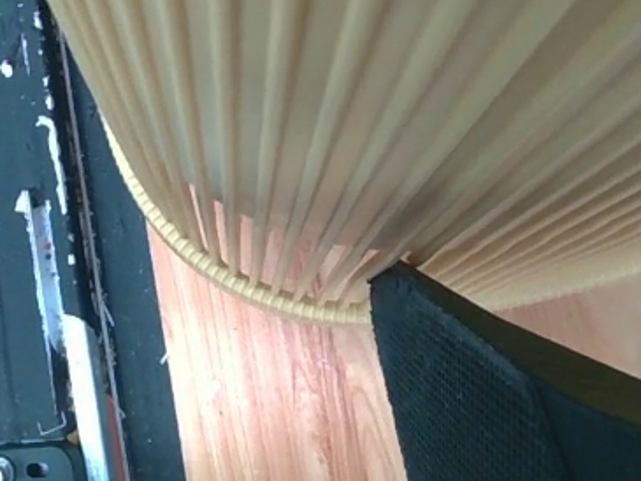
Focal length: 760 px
How far off is the spot at (517, 401) from the spot at (132, 459)? Use centimeters. Roughly is fine. ~26 cm
Which one is more distant from the lens: the spot at (596, 294) or the spot at (517, 401)? Farther: the spot at (596, 294)
i need the depth for the spot at (30, 260)
Use centimeters. Roughly is fine. About 32 cm.
distance from camera to the spot at (353, 404)? Use centimeters. Roughly is fine. I'd say 30 cm.
distance from camera to the spot at (58, 341)? Use centimeters. Roughly is fine. 32 cm.
How far is the spot at (132, 459) from where the picture was taken? Use centimeters. Roughly is fine. Close to 32 cm.
